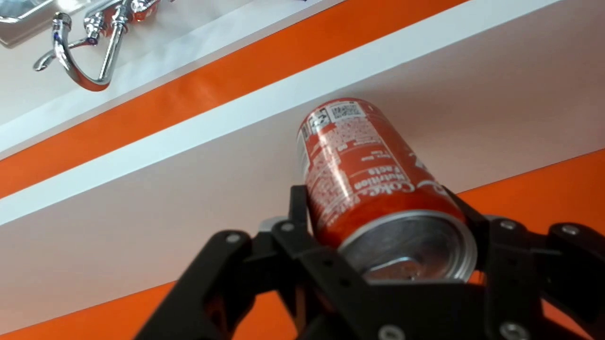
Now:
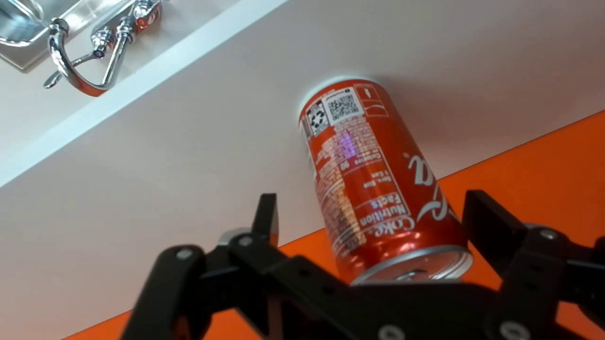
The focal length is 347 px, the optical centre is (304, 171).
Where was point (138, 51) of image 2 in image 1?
[131, 40]
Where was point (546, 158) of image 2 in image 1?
[487, 202]
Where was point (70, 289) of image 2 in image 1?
[75, 279]
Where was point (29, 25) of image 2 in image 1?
[17, 0]
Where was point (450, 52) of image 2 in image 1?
[422, 130]
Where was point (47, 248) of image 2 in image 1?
[68, 247]
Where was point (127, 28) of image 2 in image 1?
[123, 18]
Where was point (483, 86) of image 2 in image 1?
[445, 151]
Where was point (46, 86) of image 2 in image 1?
[36, 68]
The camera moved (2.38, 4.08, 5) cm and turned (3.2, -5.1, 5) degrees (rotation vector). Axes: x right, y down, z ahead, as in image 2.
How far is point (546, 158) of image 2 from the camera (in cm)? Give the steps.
Match in image 1: (487, 202)
Lens distortion: small
With the camera's turn undone = (487, 202) rotated by (-3.2, 5.1, -5) degrees = (533, 205)
Parallax in y = 205 - 158 = 47 px
Pixels from centre = 205 - 171 = 34 px
Depth = (focal length * move down - pixels from centre * move ahead) / parallax = (347 * 4.08 - 34 * 5) / 47 = (1415.76 - 170) / 47 = 1245.76 / 47 = 26.5 cm
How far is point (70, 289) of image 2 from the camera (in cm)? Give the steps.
Match in image 1: (75, 279)
Lens distortion: small
With the camera's turn undone = (75, 279) rotated by (-3.2, 5.1, -5) degrees = (123, 312)
Parallax in x = 123 - 70 = 53 px
Pixels from centre = 123 - 304 = -181 px
Depth = (focal length * move right - pixels from centre * move ahead) / parallax = (347 * 2.38 - (-181) * 5) / 53 = (825.86 - (-905)) / 53 = 1730.86 / 53 = 32.7 cm
